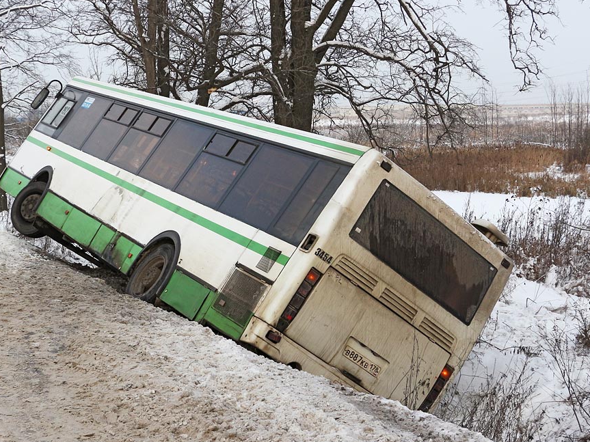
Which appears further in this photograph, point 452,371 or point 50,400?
point 452,371

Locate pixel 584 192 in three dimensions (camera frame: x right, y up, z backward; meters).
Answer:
(8.02, 0.77, -19.02)

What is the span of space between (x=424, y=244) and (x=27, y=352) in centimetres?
392

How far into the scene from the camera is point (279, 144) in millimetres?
7839

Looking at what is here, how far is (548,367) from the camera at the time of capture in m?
9.52

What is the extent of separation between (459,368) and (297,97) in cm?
827

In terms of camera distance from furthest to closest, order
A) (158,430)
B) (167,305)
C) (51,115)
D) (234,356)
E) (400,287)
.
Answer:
(51,115) > (167,305) > (400,287) > (234,356) > (158,430)

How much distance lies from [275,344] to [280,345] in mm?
49

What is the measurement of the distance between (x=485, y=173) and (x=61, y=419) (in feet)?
64.2

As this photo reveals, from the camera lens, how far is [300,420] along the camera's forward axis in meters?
4.61

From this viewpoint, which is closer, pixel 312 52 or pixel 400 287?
pixel 400 287

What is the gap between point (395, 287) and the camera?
6.81 metres

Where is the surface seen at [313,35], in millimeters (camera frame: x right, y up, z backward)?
(391, 3984, -14573)

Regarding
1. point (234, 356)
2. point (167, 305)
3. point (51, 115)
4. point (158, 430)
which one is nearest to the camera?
point (158, 430)

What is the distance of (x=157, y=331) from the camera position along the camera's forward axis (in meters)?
6.38

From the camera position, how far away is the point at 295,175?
736 centimetres

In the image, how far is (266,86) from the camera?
50.7 ft

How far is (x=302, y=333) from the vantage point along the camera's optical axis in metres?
6.46

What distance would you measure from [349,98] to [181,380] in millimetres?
11132

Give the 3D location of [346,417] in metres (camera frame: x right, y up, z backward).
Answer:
(0.37, -1.41, -4.86)

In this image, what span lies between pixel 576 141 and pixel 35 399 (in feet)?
80.7

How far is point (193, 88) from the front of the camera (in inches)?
621

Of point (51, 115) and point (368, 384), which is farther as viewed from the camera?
point (51, 115)
